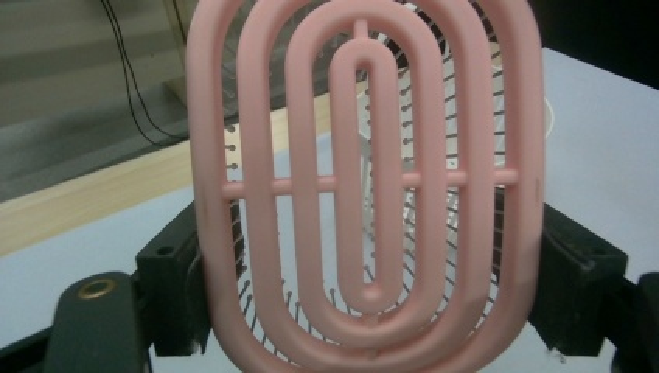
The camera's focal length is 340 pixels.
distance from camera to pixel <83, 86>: 44.9 inches.
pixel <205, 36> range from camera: 2.6 inches.
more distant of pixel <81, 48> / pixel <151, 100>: Pixel <151, 100>.
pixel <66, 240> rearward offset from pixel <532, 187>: 8.3 inches.
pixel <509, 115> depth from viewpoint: 2.7 inches.
